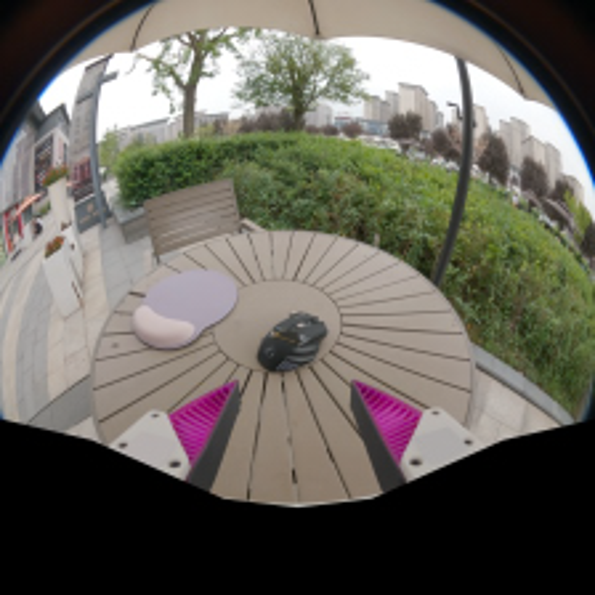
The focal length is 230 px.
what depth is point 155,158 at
I'd estimate 2312 millimetres.
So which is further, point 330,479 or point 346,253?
The farther one is point 346,253.
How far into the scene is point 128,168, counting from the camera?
Estimated at 2108 millimetres.
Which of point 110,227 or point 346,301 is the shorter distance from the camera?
The nearer one is point 346,301.
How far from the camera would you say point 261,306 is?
467 millimetres.
